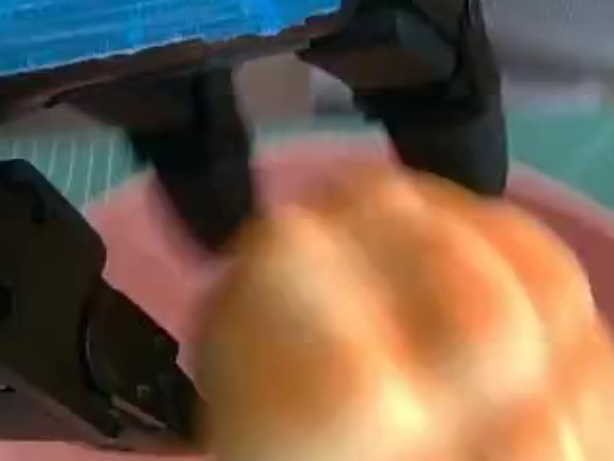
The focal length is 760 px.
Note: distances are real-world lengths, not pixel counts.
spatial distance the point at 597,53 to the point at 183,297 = 97.6 centimeters
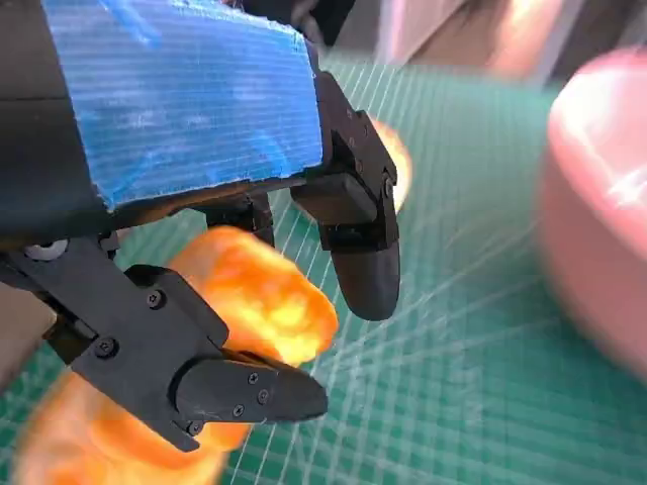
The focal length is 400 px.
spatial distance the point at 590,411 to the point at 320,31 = 145.9 centimeters
